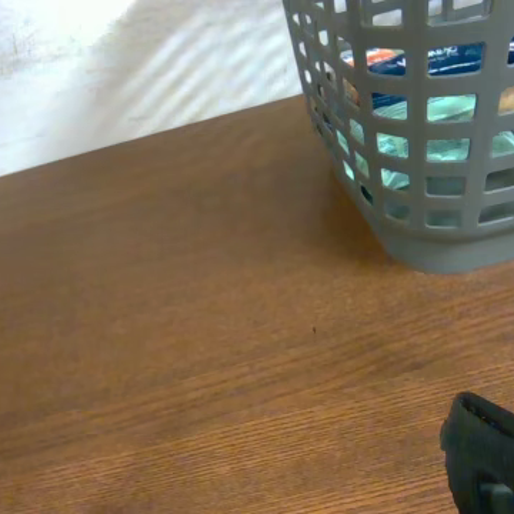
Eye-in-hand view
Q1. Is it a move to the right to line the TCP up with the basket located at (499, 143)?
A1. Yes.

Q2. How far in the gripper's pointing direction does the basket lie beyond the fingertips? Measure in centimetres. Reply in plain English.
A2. 16.8cm forward.

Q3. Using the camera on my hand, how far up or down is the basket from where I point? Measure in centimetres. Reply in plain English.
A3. That's 2.1cm up, gripper frame.

